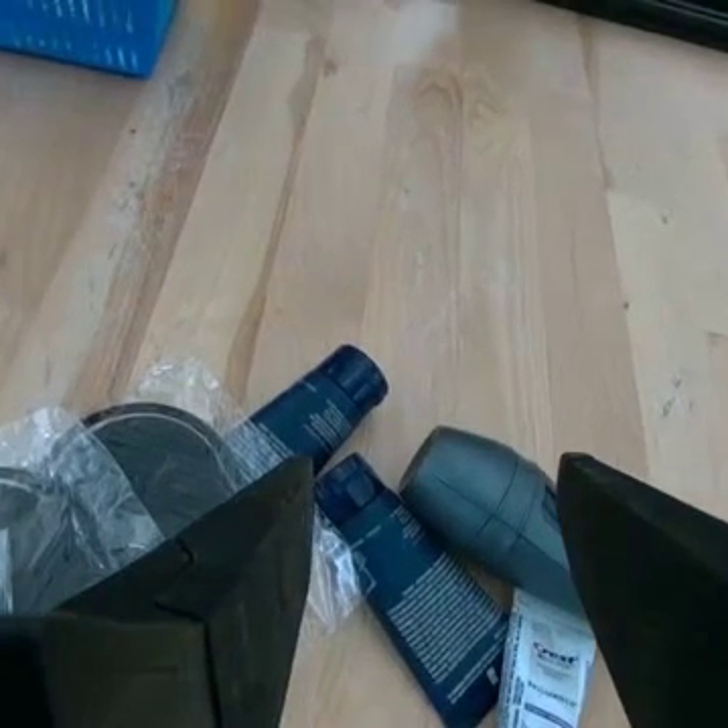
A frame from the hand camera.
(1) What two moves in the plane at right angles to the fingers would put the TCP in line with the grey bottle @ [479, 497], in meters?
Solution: right by 0.027 meters, down by 0.068 meters
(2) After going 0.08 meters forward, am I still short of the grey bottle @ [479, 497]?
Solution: yep
